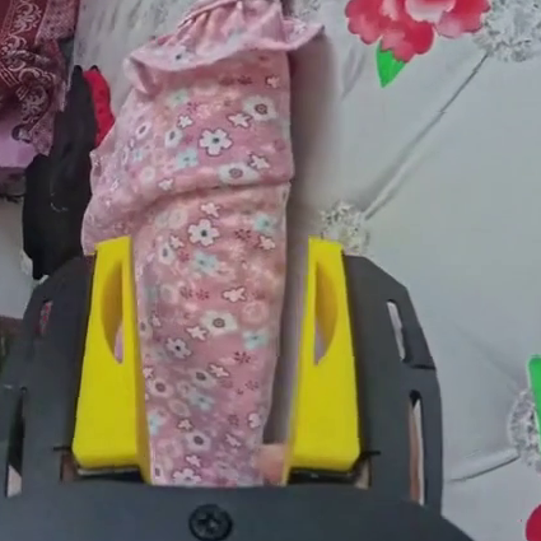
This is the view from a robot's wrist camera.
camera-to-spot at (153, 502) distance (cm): 4.6
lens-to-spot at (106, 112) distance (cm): 42.6
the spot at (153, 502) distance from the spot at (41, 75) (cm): 104.2
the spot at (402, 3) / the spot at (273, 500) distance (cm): 16.4
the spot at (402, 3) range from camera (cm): 11.7
